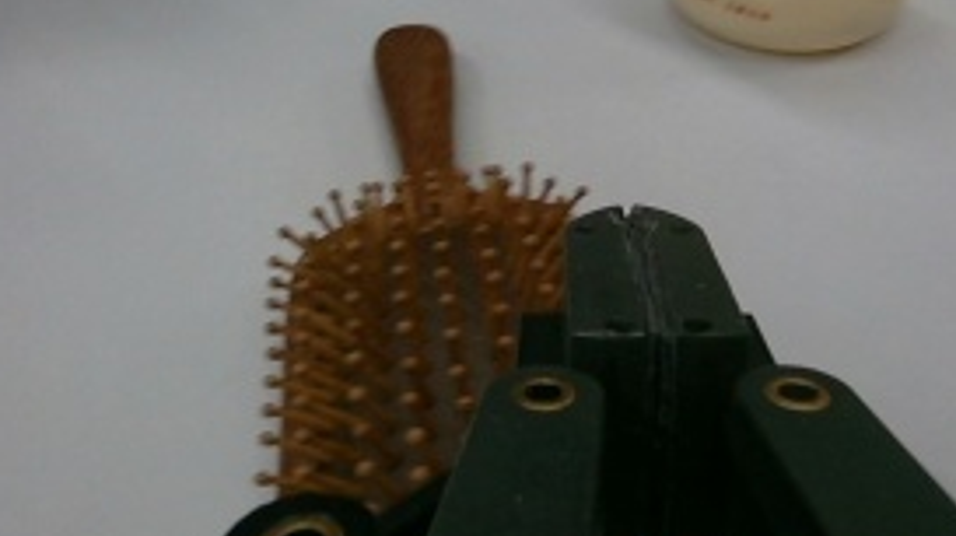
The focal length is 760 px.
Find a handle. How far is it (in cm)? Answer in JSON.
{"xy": [411, 54], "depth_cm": 28.0}
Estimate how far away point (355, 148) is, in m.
0.266
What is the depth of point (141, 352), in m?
0.201
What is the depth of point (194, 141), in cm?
26.9
